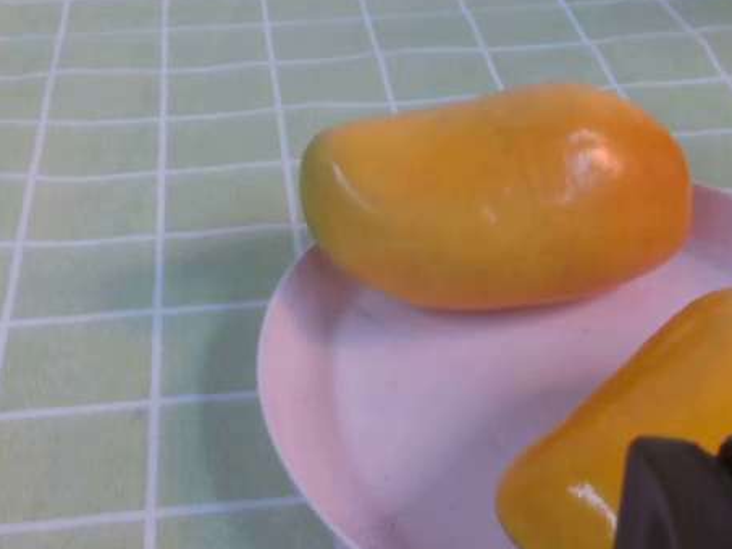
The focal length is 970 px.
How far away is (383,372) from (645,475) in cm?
18.9

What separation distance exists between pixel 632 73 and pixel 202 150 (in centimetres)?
18.6

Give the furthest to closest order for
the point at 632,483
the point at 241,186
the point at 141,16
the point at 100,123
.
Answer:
the point at 141,16
the point at 100,123
the point at 241,186
the point at 632,483

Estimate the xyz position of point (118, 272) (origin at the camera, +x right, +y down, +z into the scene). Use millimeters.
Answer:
(-84, -1, 327)

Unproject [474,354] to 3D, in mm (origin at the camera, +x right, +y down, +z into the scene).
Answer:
(33, 24, 295)

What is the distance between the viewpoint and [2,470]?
0.864 ft

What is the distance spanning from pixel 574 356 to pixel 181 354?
119mm

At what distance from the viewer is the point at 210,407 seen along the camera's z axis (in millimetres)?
280

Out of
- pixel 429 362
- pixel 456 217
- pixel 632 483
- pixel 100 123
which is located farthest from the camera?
pixel 100 123

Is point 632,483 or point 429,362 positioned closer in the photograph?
point 632,483

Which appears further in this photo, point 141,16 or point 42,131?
point 141,16

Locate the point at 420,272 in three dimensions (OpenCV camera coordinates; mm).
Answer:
(15, -1, 276)

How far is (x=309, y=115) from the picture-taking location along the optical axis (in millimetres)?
403

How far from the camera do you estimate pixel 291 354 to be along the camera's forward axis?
0.28 metres

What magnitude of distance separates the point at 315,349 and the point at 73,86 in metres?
0.20

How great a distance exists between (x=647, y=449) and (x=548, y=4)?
1.319 feet

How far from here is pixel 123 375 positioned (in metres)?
0.29

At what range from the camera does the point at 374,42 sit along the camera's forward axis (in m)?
0.45

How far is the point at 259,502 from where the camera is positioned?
0.26 metres

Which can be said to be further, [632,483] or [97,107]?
[97,107]

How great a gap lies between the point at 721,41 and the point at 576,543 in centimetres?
31.4

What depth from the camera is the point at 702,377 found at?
0.21 metres

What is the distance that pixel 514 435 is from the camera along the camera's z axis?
0.889 ft
